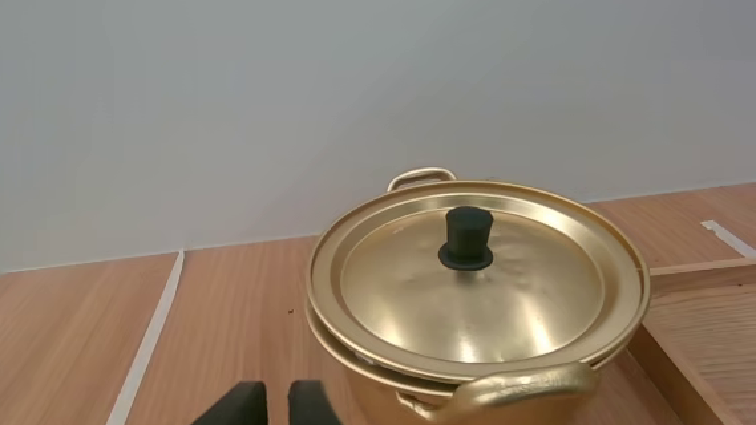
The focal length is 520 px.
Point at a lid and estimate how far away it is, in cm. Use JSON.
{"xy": [451, 280], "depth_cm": 25.7}
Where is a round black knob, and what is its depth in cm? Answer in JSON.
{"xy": [465, 253], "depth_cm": 25.9}
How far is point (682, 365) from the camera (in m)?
0.27
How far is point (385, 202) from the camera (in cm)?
33.0
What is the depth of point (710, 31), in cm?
39.8
